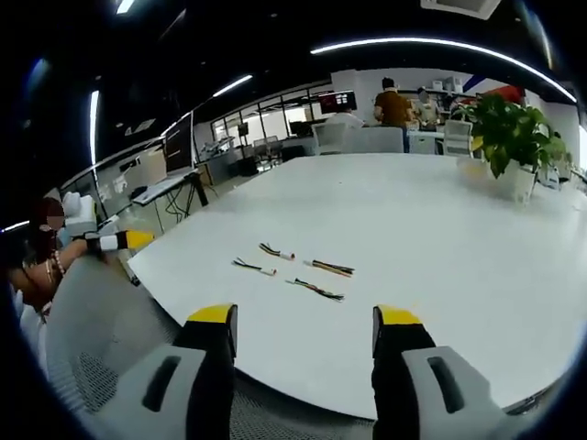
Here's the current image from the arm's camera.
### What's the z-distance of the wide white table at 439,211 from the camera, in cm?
Approx. 36.6 centimetres

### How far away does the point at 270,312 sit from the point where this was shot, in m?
Approx. 0.236 metres

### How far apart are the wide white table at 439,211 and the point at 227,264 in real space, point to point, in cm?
Approx. 47.6 centimetres

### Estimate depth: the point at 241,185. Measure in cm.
Approx. 89.4 centimetres

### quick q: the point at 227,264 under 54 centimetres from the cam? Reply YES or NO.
YES

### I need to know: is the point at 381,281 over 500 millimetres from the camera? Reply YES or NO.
NO

